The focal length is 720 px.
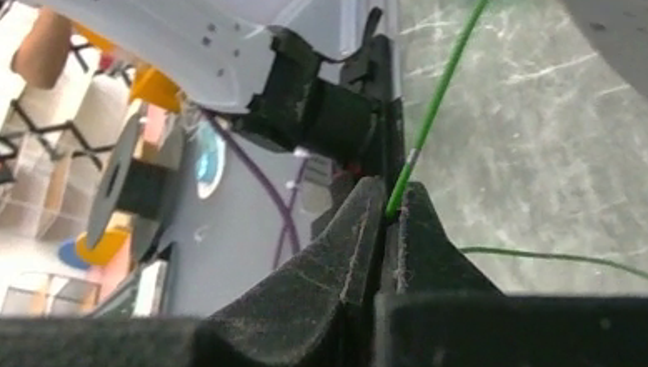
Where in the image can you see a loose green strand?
(570, 259)

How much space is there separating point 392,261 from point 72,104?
3201 mm

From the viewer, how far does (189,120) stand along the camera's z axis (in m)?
1.078

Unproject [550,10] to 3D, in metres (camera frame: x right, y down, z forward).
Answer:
(0.162, -0.123, 0.493)

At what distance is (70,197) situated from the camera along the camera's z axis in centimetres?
296.2

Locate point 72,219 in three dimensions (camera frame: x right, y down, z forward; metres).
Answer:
(-0.938, 0.125, 2.914)

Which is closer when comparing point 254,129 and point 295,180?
point 254,129

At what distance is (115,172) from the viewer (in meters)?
1.062

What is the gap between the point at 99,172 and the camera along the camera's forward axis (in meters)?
3.081

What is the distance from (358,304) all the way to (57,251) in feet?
9.714

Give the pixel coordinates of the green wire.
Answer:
(448,72)

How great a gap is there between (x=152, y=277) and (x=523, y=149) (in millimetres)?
589

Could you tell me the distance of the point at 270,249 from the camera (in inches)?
28.96

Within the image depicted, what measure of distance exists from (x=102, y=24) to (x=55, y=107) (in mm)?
2794

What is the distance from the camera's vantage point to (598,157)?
418mm

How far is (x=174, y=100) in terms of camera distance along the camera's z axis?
44.21 inches

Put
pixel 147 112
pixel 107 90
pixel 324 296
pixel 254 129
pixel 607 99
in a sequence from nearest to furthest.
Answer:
pixel 324 296, pixel 607 99, pixel 254 129, pixel 147 112, pixel 107 90

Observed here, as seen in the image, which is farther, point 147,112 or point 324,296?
point 147,112

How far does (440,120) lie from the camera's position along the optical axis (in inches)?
22.36
